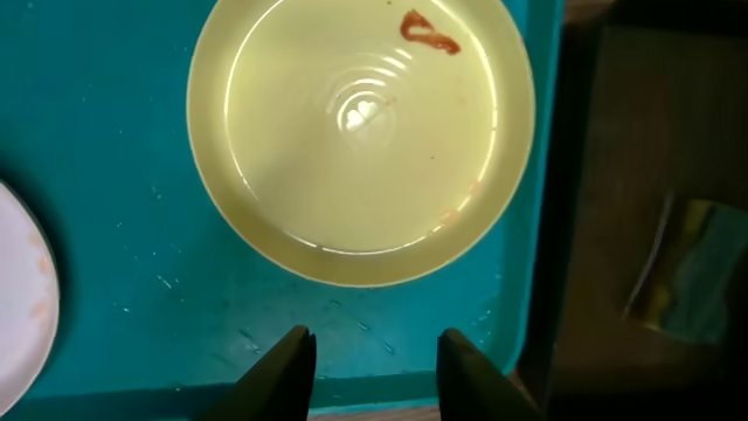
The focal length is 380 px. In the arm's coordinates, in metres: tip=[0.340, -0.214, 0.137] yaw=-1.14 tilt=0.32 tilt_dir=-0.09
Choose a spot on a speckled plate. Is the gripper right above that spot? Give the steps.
Speckled plate: pixel (29, 291)
Spot straight below the gripper: (336, 229)
Offset right in the picture ≈ -0.162 m
Offset up in the picture ≈ -0.029 m
Picture right, in the arm's axes = (cos(yaw), sin(yaw)) = (cos(-1.14), sin(-1.14)) = (0.418, -0.909)
Picture up, in the arm's axes = (-sin(yaw), cos(yaw)) = (0.909, 0.418)
Move = offset right * picture right + offset up * picture up = -0.162 * (0.418, -0.909) + (-0.029) * (0.909, 0.418) = (-0.094, 0.135) m
Target = tip + move = (0.340, -0.214) + (-0.094, 0.135) = (0.246, -0.079) m
Distance to move = sqrt((-0.094)^2 + 0.135^2) = 0.165 m
Lined up (within 0.02 m)? 0.165 >= 0.02, so no
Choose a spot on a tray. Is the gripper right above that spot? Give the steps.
Tray: pixel (180, 304)
Spot straight below the gripper: (336, 229)
Offset right in the picture ≈ -0.091 m
Offset up in the picture ≈ -0.044 m
Picture right, in the arm's axes = (cos(yaw), sin(yaw)) = (cos(-1.14), sin(-1.14)) = (0.418, -0.909)
Picture up, in the arm's axes = (-sin(yaw), cos(yaw)) = (0.909, 0.418)
Move = offset right * picture right + offset up * picture up = -0.091 * (0.418, -0.909) + (-0.044) * (0.909, 0.418) = (-0.078, 0.064) m
Target = tip + move = (0.340, -0.214) + (-0.078, 0.064) = (0.262, -0.150) m
Distance to move = sqrt((-0.078)^2 + 0.064^2) = 0.101 m
Lined up (within 0.02 m)? 0.101 >= 0.02, so no
